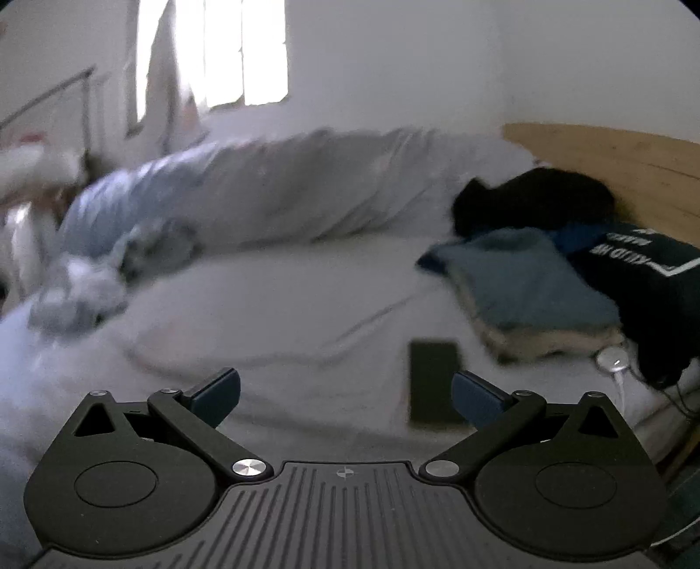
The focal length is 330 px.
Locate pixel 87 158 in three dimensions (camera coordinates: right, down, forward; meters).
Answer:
(-1.300, -0.682, 1.144)

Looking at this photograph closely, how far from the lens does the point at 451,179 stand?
0.89m

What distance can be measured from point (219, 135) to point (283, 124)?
0.31 meters

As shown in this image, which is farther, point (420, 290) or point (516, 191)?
point (516, 191)

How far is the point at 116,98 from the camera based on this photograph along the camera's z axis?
1166mm

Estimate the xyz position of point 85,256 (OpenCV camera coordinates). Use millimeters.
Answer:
(-879, -131, 834)

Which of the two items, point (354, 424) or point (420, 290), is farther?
point (420, 290)

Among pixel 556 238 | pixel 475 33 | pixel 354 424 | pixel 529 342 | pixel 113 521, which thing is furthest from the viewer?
pixel 475 33

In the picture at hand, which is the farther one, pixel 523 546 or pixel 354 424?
pixel 354 424

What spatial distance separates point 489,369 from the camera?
0.40 m

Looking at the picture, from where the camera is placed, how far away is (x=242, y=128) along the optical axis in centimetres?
132.9

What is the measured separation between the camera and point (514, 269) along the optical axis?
1.791 ft

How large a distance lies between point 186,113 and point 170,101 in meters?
0.11

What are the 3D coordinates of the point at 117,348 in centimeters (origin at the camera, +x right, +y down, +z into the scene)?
(-39.5, 9.0, 45.6)

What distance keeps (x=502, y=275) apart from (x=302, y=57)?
1.31 meters

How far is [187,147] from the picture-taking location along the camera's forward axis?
1.27 metres

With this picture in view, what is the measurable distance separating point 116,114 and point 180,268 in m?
1.27

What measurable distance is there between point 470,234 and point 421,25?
1110 mm

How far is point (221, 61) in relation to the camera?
1.23 meters

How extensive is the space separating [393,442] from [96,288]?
2.166 ft

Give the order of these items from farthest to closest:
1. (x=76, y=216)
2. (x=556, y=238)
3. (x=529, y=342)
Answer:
(x=76, y=216), (x=556, y=238), (x=529, y=342)

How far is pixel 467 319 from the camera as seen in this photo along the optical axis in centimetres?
50.5

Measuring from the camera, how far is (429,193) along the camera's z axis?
895 millimetres
